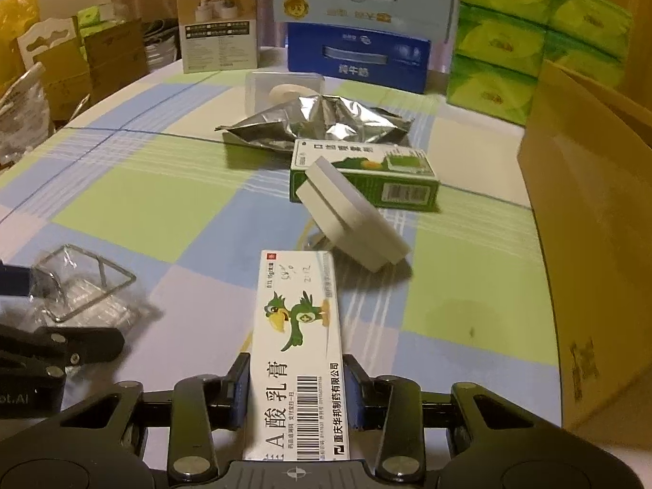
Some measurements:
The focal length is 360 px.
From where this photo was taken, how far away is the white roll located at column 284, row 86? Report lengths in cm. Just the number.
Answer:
34.2
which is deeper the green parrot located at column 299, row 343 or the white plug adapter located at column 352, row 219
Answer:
white plug adapter
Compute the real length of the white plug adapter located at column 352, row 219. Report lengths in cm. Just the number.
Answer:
7.1
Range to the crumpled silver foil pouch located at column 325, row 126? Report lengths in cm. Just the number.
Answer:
31.7
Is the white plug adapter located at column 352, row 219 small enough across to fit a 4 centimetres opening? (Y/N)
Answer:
Y
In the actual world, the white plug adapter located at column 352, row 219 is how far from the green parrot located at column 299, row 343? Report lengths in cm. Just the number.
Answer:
7.5
